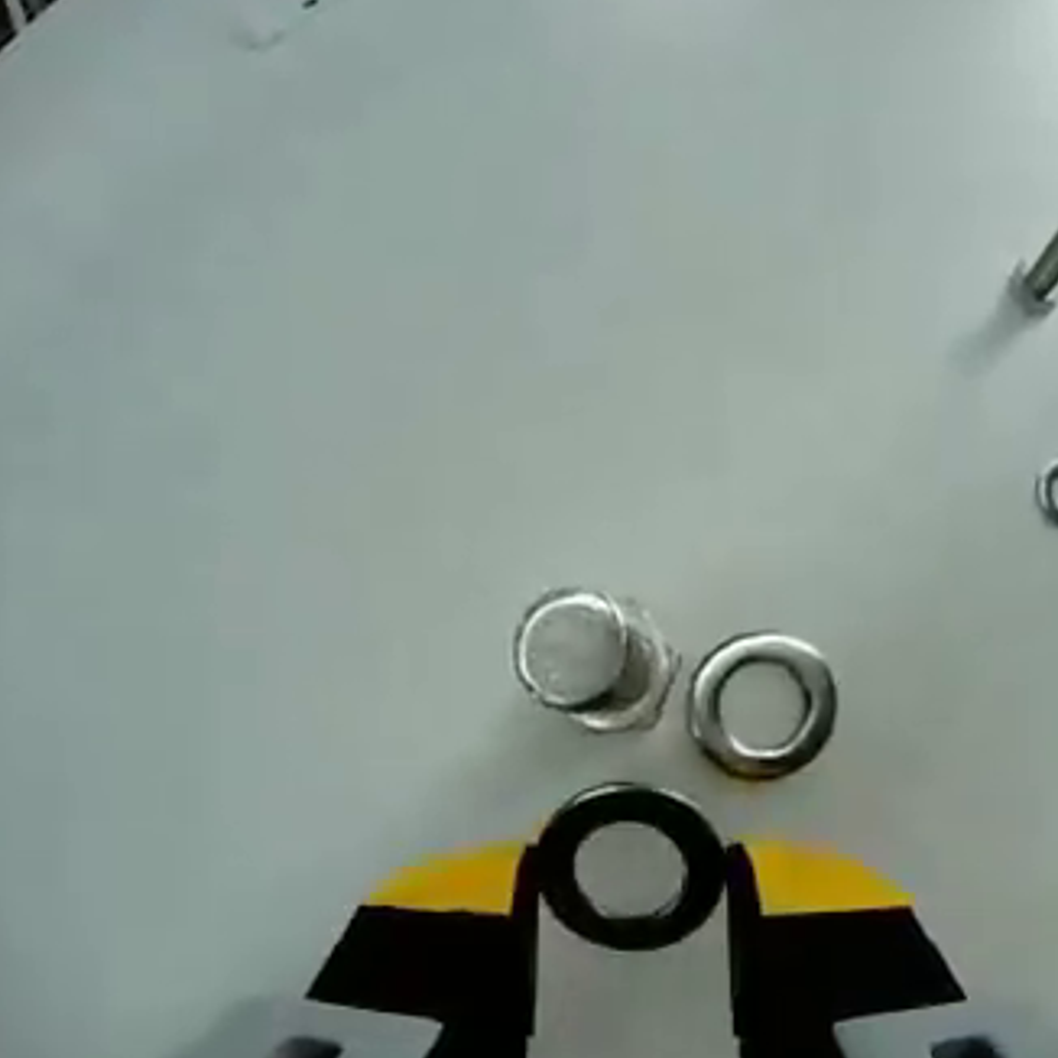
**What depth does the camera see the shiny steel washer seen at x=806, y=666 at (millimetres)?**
160 mm

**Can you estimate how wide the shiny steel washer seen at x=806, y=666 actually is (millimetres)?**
35 mm

